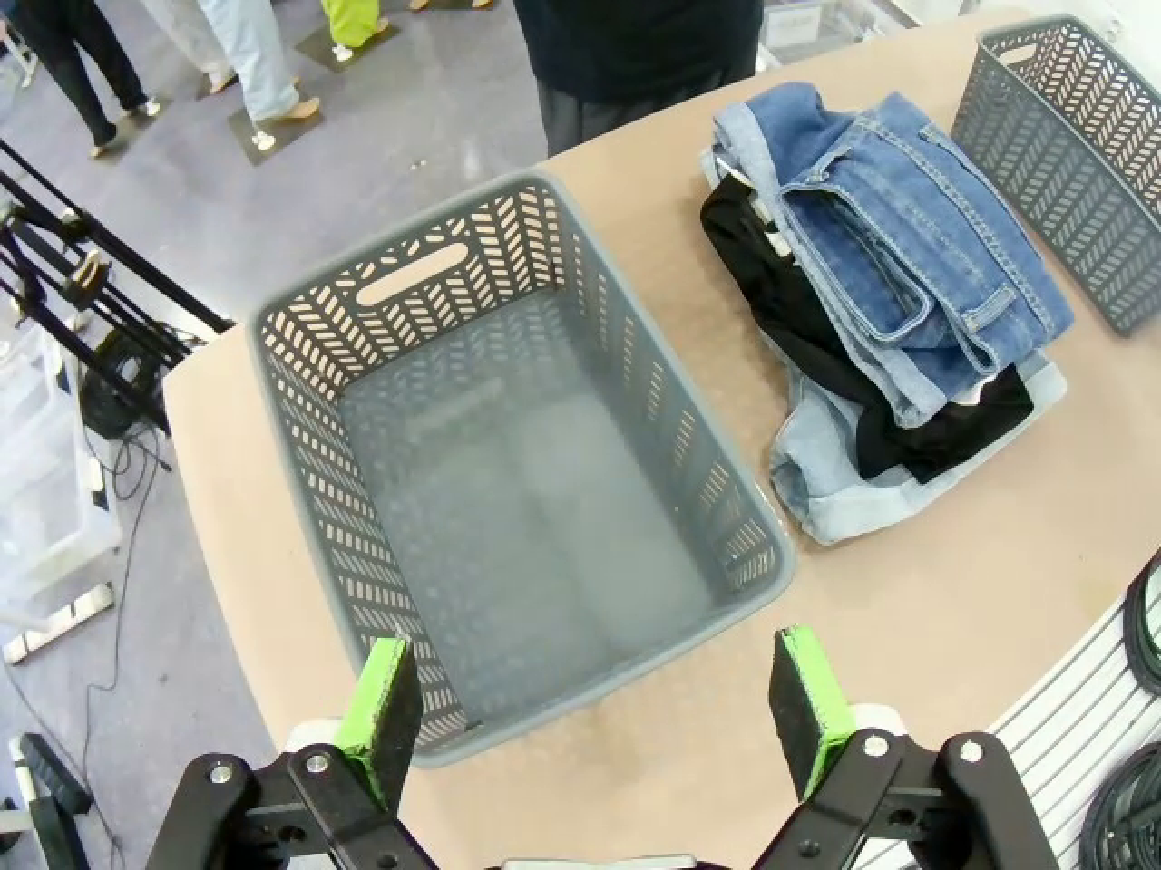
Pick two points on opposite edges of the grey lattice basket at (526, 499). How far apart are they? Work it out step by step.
Actual span ≈ 22.2 cm
Edge pixels: (318, 569), (675, 361)
Apparent span = √((675 - 318)² + (569 - 361)²) = 413 px
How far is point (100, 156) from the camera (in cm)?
203.5
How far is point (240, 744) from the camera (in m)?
1.24
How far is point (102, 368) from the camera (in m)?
1.17
